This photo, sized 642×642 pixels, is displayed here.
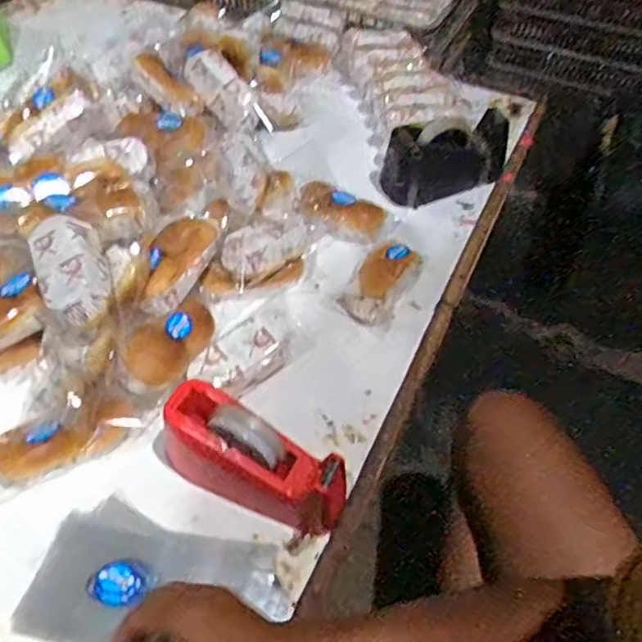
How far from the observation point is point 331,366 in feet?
2.448

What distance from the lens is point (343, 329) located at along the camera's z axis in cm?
78.5

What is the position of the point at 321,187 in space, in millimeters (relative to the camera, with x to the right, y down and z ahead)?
(1, -197, 873)

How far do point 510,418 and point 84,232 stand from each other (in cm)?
50.0

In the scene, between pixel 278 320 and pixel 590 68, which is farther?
pixel 590 68

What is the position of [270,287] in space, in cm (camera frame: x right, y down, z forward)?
(-6.8, -4.5, 79.3)

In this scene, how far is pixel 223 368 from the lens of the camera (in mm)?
692

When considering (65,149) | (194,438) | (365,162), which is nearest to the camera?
(194,438)

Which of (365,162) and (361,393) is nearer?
(361,393)

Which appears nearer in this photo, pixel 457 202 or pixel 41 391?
pixel 41 391

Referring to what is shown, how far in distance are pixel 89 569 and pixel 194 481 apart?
130 mm

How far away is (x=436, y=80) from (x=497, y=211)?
0.287 meters

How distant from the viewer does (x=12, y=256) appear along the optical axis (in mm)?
728

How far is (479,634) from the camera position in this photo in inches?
17.98

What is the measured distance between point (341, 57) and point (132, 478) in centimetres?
87.5

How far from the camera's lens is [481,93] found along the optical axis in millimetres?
1159

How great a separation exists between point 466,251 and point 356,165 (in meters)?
0.319

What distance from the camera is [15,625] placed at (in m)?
0.549

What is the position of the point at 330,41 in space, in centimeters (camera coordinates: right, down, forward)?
(1.9, -55.0, 115.9)

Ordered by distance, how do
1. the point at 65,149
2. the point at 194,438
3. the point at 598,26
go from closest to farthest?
1. the point at 194,438
2. the point at 65,149
3. the point at 598,26

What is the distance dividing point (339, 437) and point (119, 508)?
10.00 inches

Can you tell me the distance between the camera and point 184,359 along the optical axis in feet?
2.237

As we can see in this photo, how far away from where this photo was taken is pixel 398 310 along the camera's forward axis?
2.644 ft
